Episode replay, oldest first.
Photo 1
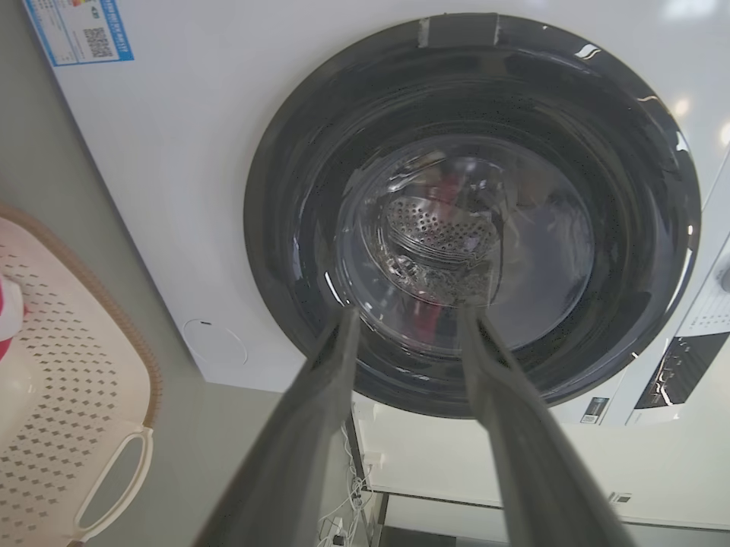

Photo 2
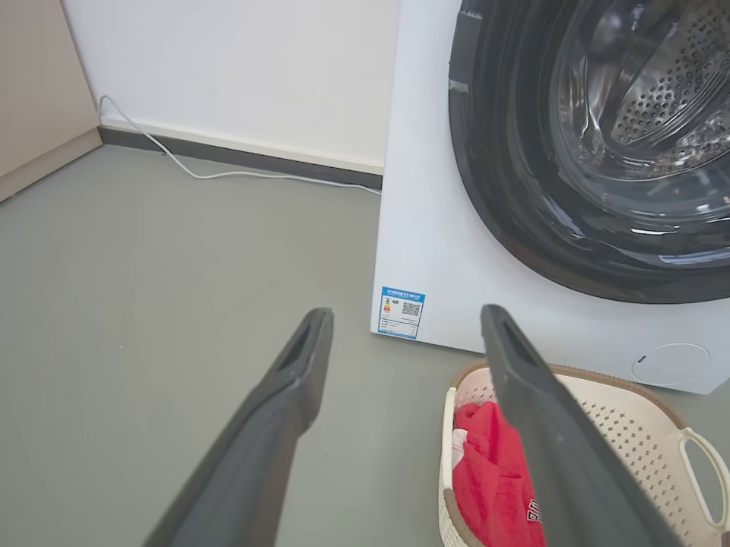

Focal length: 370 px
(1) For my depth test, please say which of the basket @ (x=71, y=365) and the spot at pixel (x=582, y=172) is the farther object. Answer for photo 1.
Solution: The basket @ (x=71, y=365), it's more distant.
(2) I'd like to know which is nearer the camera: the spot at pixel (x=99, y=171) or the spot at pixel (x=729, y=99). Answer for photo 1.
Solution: Pretty sure it's the spot at pixel (x=729, y=99).
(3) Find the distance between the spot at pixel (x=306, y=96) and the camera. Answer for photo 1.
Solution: The depth is 344 mm.
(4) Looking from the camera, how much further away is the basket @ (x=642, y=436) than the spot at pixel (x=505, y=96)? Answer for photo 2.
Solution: 95 mm behind.
